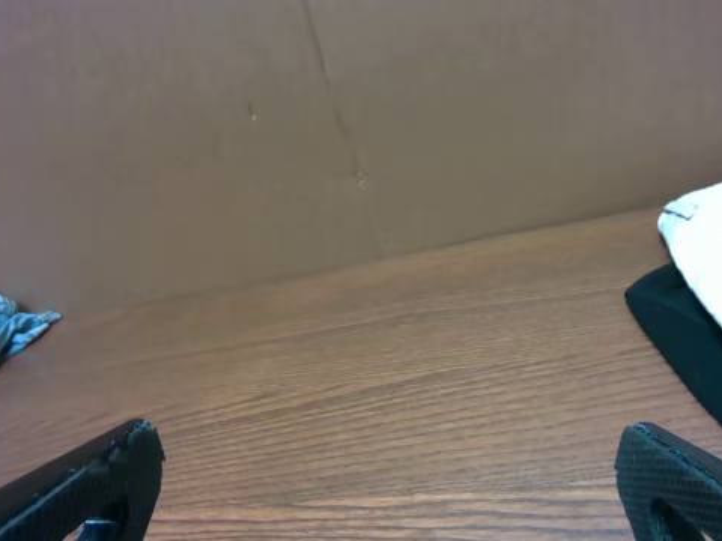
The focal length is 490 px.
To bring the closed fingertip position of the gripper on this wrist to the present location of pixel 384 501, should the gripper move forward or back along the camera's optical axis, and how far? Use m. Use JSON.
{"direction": "forward", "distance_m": 0.215}

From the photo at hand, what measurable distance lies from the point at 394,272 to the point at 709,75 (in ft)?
1.330

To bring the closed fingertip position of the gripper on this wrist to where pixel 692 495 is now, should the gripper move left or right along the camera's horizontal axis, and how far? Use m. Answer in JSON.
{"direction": "right", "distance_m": 0.044}

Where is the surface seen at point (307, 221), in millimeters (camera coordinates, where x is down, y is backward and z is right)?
(-64, -645, -69)

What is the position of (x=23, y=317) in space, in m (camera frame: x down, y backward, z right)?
(0.072, -0.763, -0.510)

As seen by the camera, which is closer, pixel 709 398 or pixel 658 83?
pixel 709 398

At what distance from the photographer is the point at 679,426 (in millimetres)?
291

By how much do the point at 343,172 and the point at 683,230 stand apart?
0.372 metres

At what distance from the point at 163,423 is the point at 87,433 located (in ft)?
0.279

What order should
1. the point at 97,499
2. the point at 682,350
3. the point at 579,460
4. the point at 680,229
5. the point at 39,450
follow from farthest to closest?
the point at 39,450 > the point at 680,229 > the point at 682,350 > the point at 579,460 > the point at 97,499

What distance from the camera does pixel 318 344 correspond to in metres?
0.507

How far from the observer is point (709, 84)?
497 mm

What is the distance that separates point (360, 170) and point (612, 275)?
309 mm

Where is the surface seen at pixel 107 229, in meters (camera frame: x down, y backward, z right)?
(-0.058, -0.701, -0.354)

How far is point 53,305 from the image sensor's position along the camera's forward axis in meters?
0.796

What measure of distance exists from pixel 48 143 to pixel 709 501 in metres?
0.758

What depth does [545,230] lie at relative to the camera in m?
0.589

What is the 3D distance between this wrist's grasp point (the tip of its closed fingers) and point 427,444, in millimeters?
267

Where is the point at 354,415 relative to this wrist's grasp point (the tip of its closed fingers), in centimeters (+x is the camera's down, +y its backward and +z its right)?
(8.2, -29.8, -1.0)

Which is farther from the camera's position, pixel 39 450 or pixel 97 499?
pixel 39 450

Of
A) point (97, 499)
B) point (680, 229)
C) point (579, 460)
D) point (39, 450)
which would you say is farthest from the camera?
point (39, 450)

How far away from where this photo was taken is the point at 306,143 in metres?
0.591

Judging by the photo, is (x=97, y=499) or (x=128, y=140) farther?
(x=128, y=140)

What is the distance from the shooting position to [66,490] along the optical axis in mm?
71

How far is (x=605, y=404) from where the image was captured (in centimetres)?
32.4

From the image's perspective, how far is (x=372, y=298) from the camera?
56.1cm

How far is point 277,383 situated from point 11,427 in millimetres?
309
